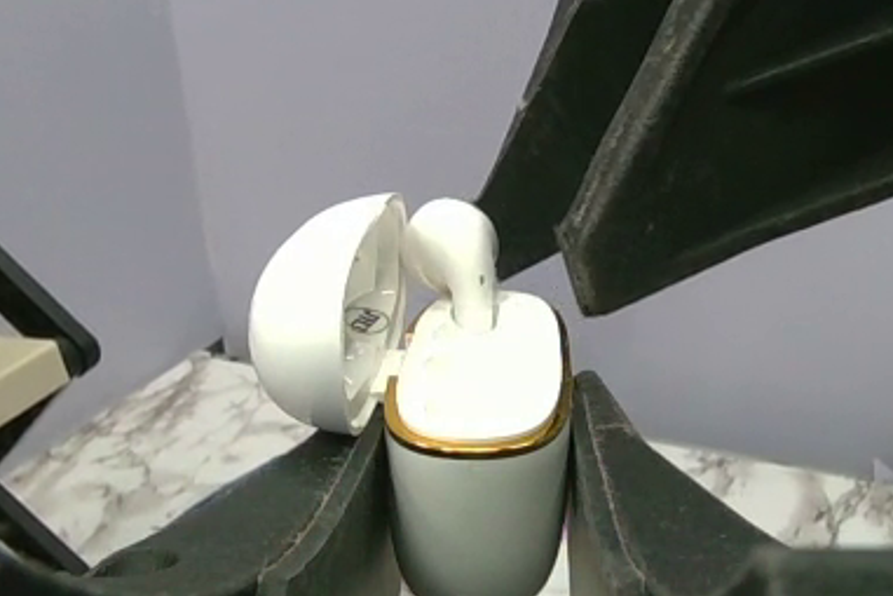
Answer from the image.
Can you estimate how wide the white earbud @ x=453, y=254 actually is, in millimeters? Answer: Around 14 millimeters
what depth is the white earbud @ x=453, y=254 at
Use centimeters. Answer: Around 13.6 centimeters
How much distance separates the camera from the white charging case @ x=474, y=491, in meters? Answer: Around 0.101 meters
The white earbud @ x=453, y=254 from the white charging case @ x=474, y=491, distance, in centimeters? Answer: Around 4.4 centimeters
